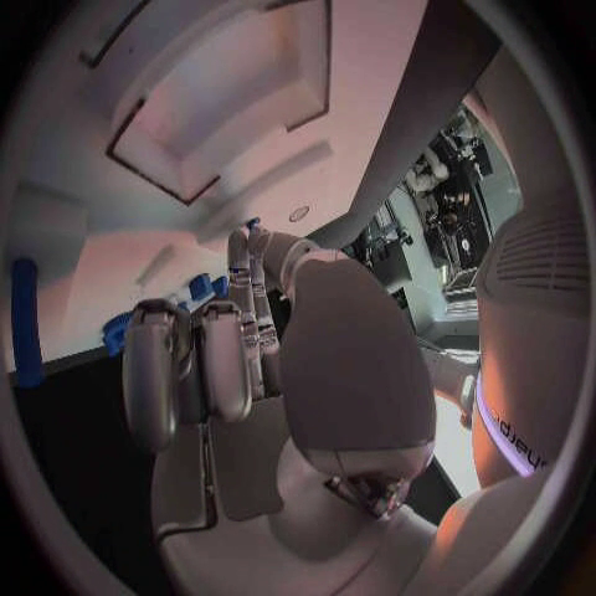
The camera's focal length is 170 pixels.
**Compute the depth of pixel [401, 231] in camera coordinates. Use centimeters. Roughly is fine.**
132cm.

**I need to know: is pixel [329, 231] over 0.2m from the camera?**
Yes

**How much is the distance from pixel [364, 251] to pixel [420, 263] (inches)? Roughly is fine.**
I get 104in.

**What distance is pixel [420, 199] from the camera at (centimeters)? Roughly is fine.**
The camera is 208cm from pixel [420, 199].

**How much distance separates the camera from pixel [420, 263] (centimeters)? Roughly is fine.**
The camera is 241cm from pixel [420, 263].

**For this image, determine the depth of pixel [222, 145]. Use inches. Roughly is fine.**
The camera is 2in from pixel [222, 145].

